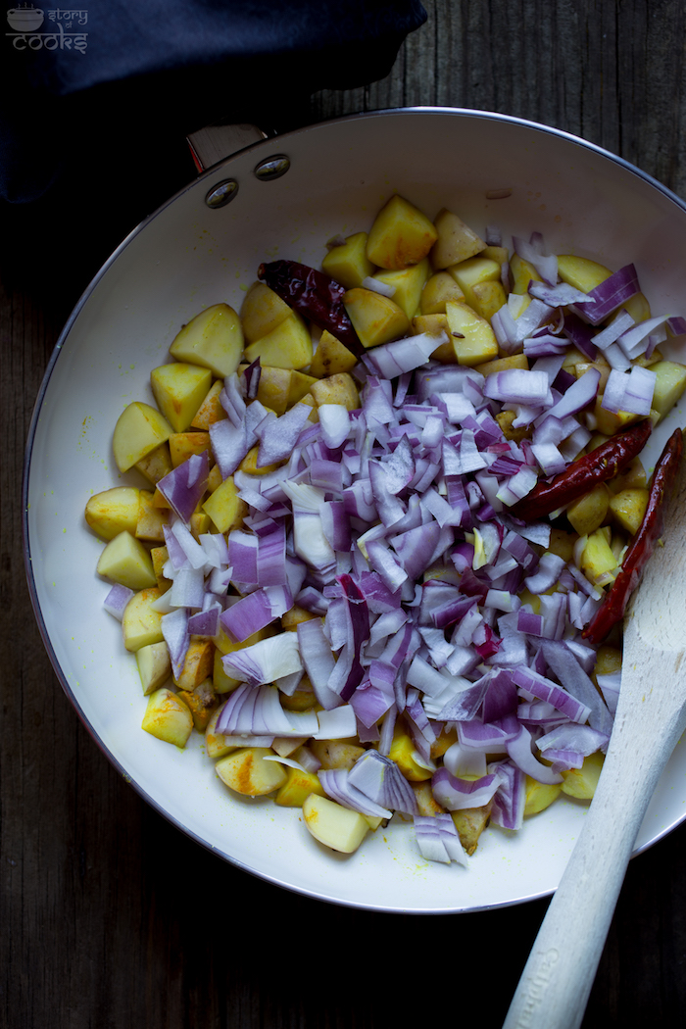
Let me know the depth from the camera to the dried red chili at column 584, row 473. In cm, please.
I'd say 30.4cm.

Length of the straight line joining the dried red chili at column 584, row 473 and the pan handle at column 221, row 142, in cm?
Best guess: 17.7cm.

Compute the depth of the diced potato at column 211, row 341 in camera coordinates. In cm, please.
Estimated at 31.9cm.

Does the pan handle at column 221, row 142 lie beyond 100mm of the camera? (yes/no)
Yes

